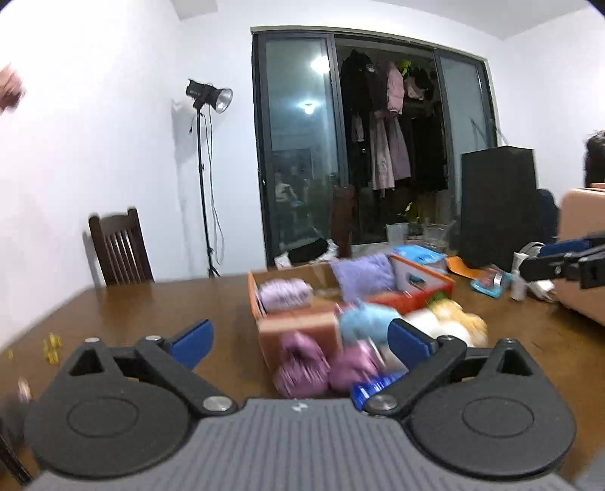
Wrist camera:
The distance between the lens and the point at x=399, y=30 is 1.78 m.
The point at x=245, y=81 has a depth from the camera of 1.75 m.
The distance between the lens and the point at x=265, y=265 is 2.03 m.
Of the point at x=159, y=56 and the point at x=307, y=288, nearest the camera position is the point at x=307, y=288.
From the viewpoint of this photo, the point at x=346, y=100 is 2.65 m away.
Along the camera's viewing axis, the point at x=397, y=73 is 2.31 m out.
